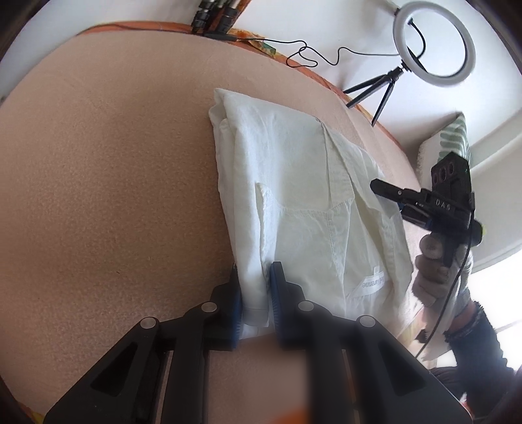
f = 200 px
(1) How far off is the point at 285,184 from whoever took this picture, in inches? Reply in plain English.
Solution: Looks like 6.6 in.
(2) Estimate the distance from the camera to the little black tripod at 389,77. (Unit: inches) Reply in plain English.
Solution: The depth is 13.2 in.
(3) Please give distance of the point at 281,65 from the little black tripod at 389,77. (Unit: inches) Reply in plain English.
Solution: 11.5 in
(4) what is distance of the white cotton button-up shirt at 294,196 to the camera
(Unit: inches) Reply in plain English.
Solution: Roughly 6.6 in from the viewpoint.
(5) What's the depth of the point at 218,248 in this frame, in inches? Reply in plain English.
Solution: Close to 6.1 in.
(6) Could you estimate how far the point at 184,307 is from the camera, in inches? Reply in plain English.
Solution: It's 5.0 in away.
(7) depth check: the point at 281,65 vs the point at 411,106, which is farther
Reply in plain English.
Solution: That would be the point at 411,106.
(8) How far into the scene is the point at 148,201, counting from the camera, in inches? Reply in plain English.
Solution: 5.6 in or so.
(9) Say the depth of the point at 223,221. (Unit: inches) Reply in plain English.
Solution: Maybe 6.5 in.
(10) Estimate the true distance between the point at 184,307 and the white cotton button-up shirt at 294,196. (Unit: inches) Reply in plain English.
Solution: It's about 4.9 in.
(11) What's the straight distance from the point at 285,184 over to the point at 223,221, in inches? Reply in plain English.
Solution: It comes to 2.4 in.
